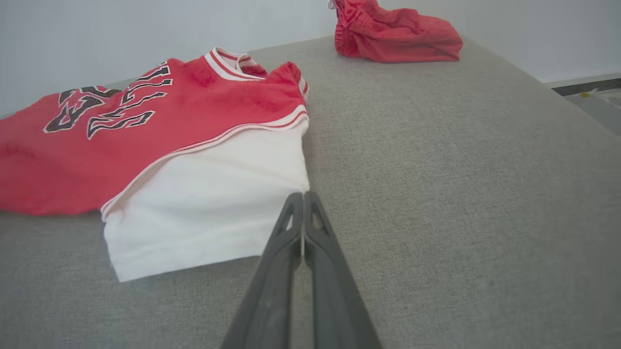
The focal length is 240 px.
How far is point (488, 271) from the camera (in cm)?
13.2
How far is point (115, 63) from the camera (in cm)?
54.3
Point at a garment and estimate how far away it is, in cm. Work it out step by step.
Pixel: (398, 35)
Edge pixels: (335, 31), (455, 31)
Size in the image = 455 - 335 = 120 px
Physical size ≈ 14.2 cm
Depth = focal length · physical size / size in the image = 240 · 14.2 / 120 = 28.4 cm
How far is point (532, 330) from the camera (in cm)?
11.4
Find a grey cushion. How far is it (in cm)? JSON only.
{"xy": [464, 168], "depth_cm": 17.8}
